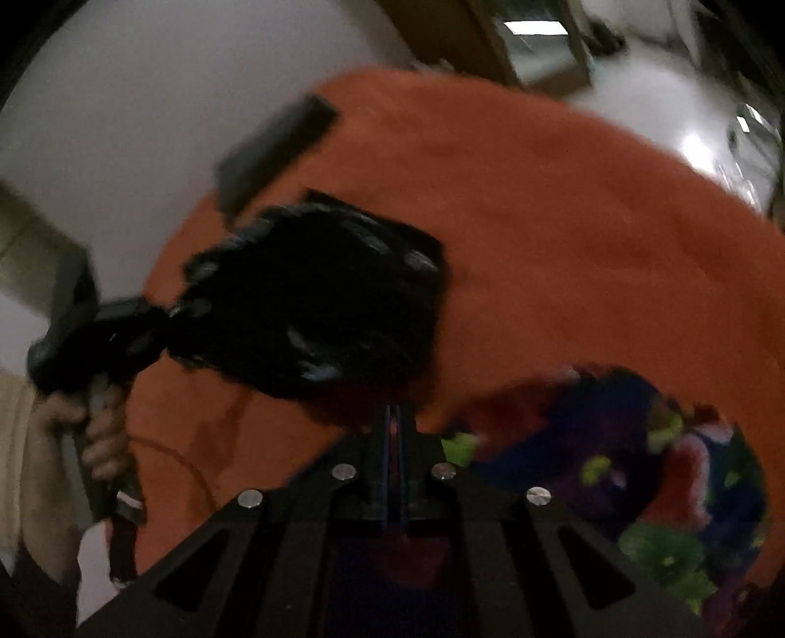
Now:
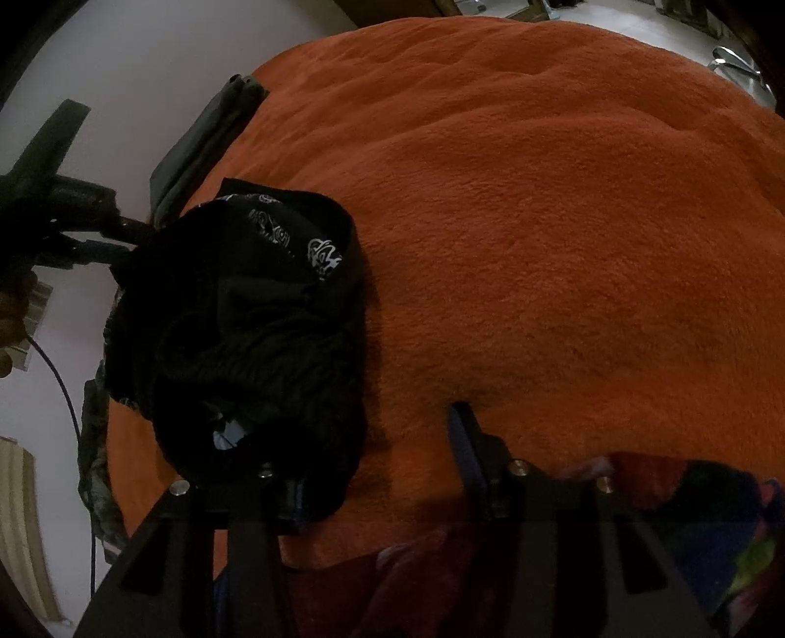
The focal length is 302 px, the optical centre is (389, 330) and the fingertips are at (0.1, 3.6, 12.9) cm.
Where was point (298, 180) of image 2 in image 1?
[387, 210]
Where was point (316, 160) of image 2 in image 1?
[403, 197]
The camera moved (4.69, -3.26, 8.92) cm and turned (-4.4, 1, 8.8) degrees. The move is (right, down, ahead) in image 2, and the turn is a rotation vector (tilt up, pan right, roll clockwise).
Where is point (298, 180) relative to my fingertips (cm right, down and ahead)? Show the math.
Same point in image 1: (387, 210)
Lens distortion: too large to triangulate
Depth ≈ 22.7 cm
Right of the camera ≈ -7.8 cm
Down from the camera ≈ -12.8 cm
From the fingertips = (right, down, depth) - fingertips = (-7.8, -12.8, 22.7) - (0.1, 3.6, 12.9) = (-7.9, -16.4, 9.8) cm
Between the fingers? no
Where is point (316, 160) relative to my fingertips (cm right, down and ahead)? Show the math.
Same point in image 1: (403, 197)
Lens distortion: too large to triangulate
Depth ≈ 22.2 cm
Right of the camera ≈ -6.2 cm
Down from the camera ≈ -14.4 cm
From the fingertips = (right, down, depth) - fingertips = (-6.2, -14.4, 22.2) - (0.1, 3.6, 12.9) = (-6.3, -18.0, 9.3) cm
Between the fingers? no
